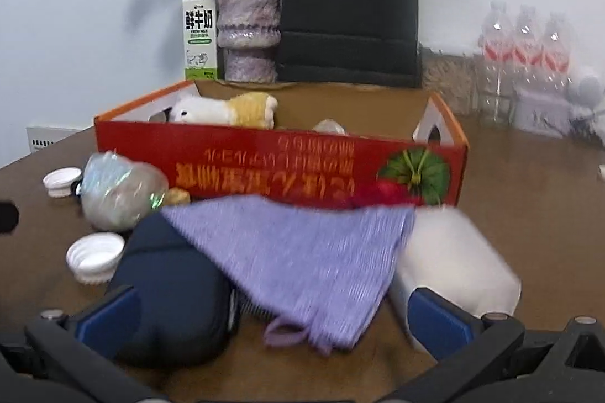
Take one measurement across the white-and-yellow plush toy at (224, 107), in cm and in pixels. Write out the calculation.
Real size ~ 11.7 cm
Edge pixels: (176, 104), (274, 111)
Apparent size = sqrt((274 - 176)**2 + (111 - 104)**2) = 98 px
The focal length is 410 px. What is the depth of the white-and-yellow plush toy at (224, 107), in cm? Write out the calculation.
Distance from the camera = focal length * real size / apparent size = 410 * 11.7 / 98 = 48.9 cm
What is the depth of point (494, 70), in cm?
63.1
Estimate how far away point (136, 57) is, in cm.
100.1
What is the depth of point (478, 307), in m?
0.190
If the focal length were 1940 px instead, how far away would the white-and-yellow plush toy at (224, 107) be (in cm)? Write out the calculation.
Distance from the camera = focal length * real size / apparent size = 1940 * 11.7 / 98 = 231.6 cm
